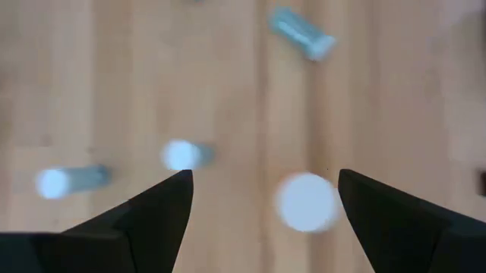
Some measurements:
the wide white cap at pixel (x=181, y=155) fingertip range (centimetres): 10.8
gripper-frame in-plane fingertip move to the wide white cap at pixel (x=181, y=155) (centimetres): left by 6.2, then down by 2.5
